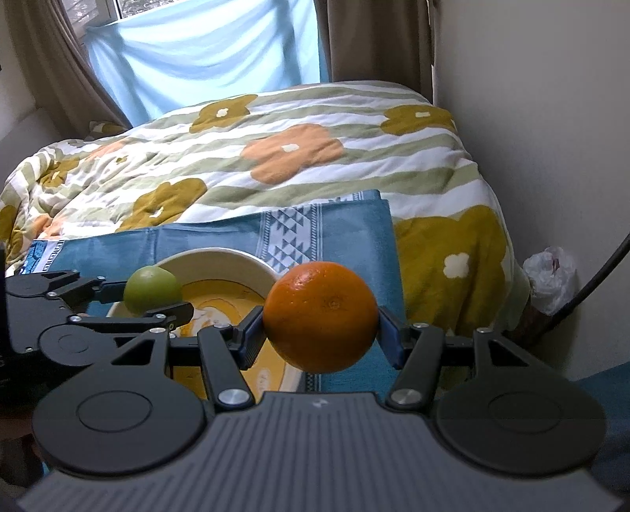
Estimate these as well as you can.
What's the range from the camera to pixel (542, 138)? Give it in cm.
Maybe 53.5 cm.
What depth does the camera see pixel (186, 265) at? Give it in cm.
About 27.1 cm from the camera.
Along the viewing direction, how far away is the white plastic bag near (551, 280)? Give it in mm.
It's about 502 mm away.
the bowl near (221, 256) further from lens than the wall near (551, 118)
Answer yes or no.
no
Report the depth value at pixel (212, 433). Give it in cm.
About 4.4 cm.
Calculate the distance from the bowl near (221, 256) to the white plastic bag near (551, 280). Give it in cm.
Just about 66.2 cm.
